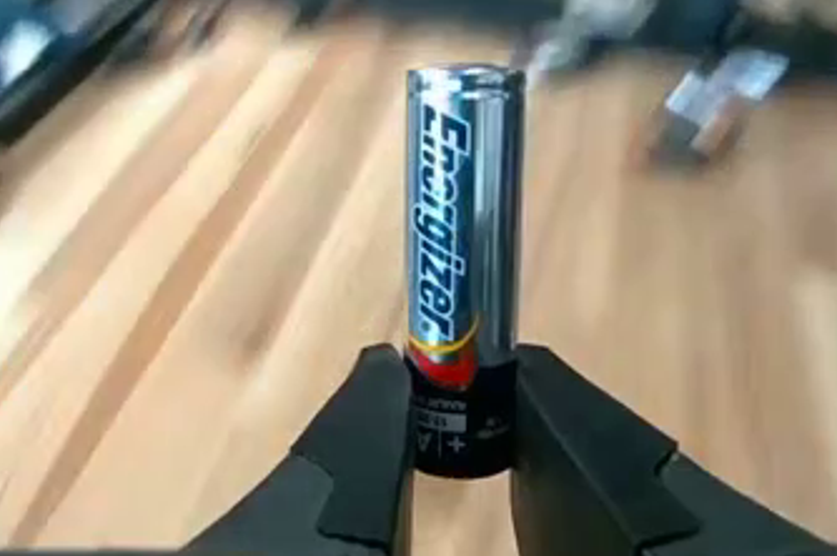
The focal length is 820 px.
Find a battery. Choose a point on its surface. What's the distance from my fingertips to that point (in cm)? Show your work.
Where the fingertips would meet: pixel (469, 389), depth ≈ 11.0 cm
Battery: pixel (464, 98), depth ≈ 8.9 cm
Ahead = object depth − fingertip depth = 8.9 − 11.0 = -2.1 cm
Right of the fingertips ≈ -0.2 cm
Down from the fingertips ≈ -3.5 cm
Distance = √(ahead² + right² + down²) = √((-2.1)² + (-0.2)² + (-3.5)²) = 4.1 cm
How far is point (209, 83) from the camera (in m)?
0.499
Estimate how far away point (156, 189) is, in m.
0.414
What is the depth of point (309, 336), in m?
0.343
